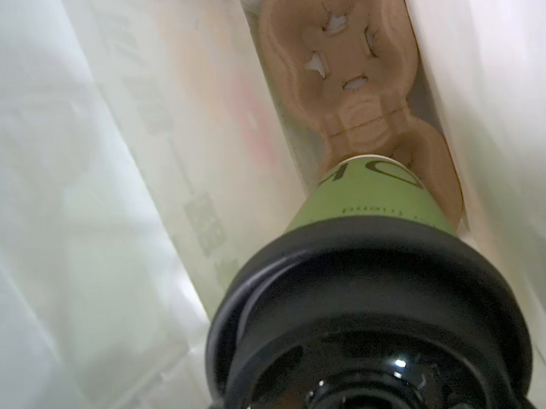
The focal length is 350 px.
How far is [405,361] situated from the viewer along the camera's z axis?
0.239ft

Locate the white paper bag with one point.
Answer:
[19,114]

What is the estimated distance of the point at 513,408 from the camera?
68 millimetres

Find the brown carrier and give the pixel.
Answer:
(337, 33)

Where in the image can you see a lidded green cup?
[370,206]

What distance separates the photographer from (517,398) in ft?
0.228

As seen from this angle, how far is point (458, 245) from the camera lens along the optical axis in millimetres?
78
